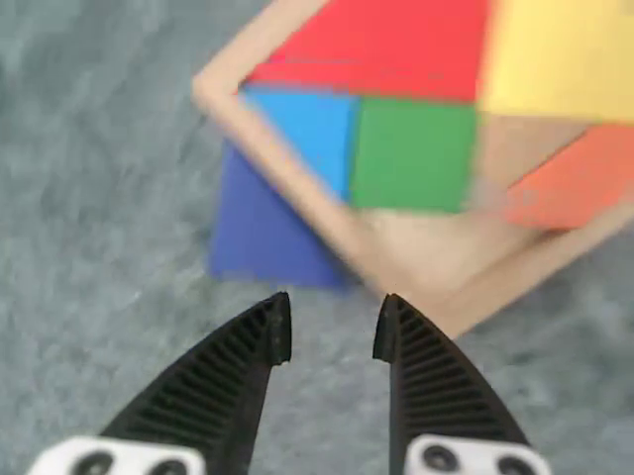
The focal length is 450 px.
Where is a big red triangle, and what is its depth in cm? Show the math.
Location: (412, 48)
Opposite edges: (291, 36), (480, 51)
Apparent span = sqrt((480 - 291)**2 + (51 - 36)**2) = 190 px
Real span ~ 5.6 cm
Distance from the camera = focal length * real span / apparent span = 450 * 5.6 / 190 = 13.3 cm
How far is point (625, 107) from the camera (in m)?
0.14
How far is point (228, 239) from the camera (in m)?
0.16
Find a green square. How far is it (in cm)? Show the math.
Location: (414, 145)
Opposite edges: (355, 150), (470, 160)
Apparent span = sqrt((470 - 355)**2 + (160 - 150)**2) = 115 px
Real span ~ 3.7 cm
Distance from the camera = focal length * real span / apparent span = 450 * 3.7 / 115 = 14.5 cm
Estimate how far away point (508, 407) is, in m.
0.18
